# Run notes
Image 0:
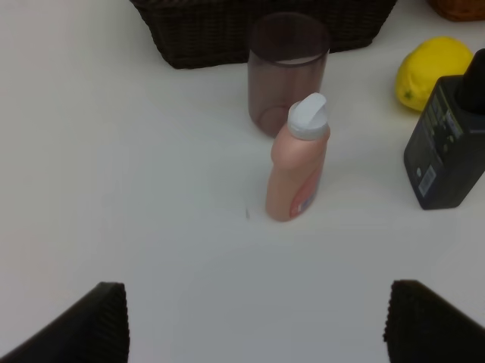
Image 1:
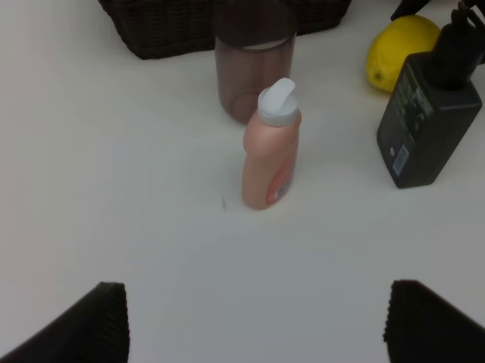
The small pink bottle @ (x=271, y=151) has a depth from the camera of 30.0 centimeters.
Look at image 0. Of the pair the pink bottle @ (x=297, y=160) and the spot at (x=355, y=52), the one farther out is the spot at (x=355, y=52).
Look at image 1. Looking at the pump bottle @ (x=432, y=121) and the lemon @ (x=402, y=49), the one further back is the lemon.
